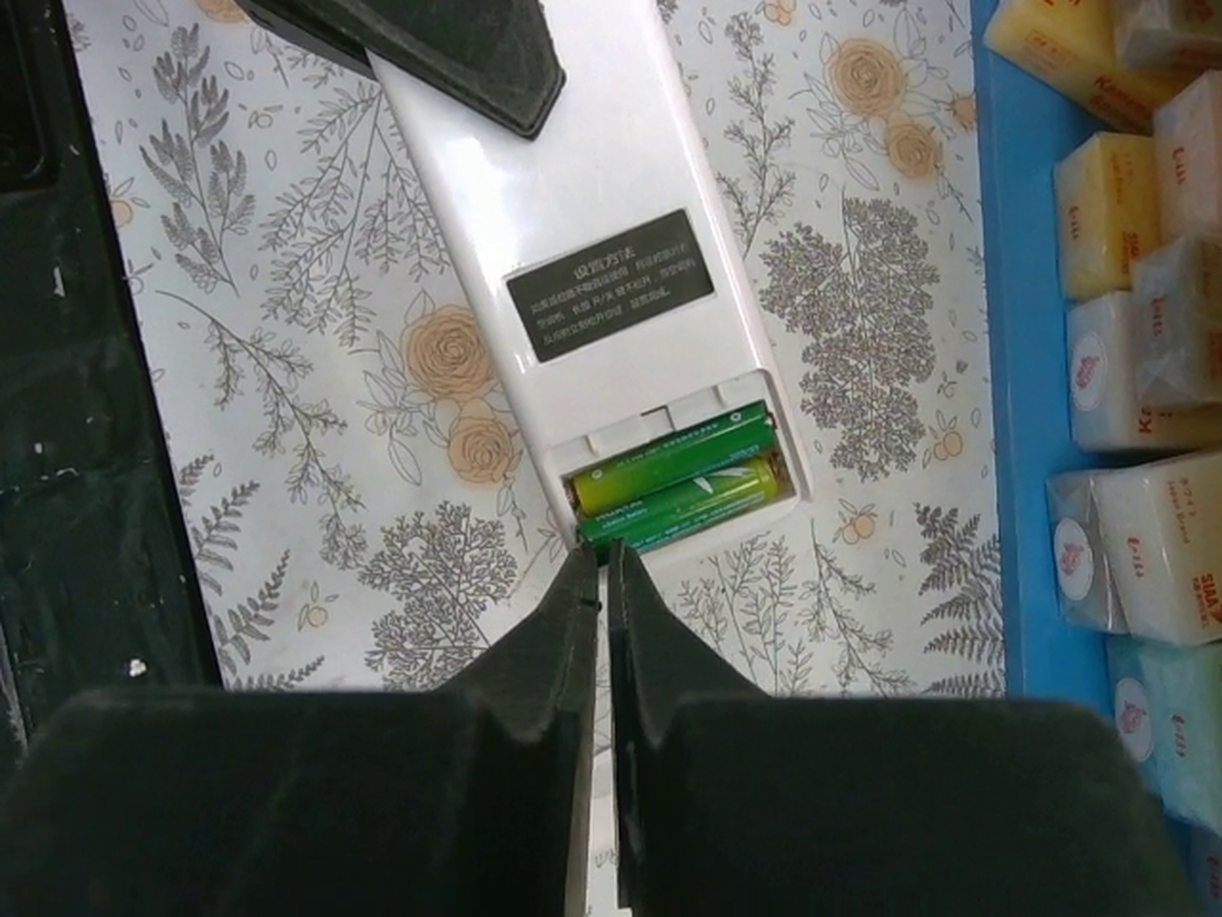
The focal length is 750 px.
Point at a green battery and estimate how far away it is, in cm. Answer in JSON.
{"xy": [739, 434], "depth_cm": 14.8}
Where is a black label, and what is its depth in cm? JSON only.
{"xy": [642, 272], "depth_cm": 14.1}
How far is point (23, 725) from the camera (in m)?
0.27
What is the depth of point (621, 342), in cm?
14.3
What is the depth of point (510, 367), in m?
0.14
